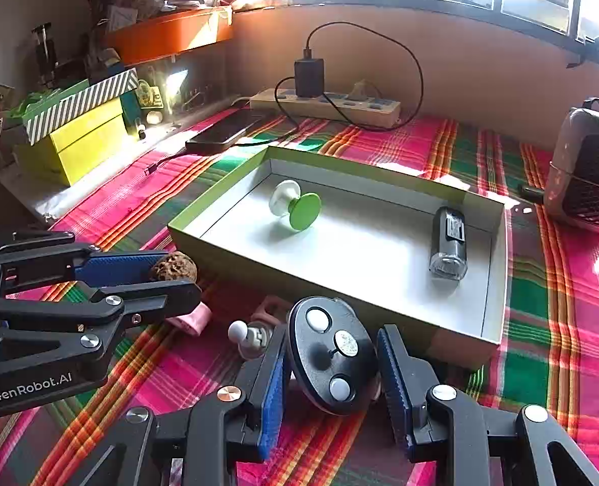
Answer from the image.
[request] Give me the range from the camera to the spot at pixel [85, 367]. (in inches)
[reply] It's roughly 3.1 in from the lens.
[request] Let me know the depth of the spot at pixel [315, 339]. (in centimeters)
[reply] Its depth is about 10.5 cm.
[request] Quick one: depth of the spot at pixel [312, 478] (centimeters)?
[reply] The spot at pixel [312, 478] sits about 12.6 cm away.
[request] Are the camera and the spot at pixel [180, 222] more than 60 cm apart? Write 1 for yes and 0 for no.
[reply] 0
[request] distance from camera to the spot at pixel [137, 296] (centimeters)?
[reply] I'd say 12.4 cm.
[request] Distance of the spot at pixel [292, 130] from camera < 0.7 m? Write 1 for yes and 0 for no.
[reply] 1
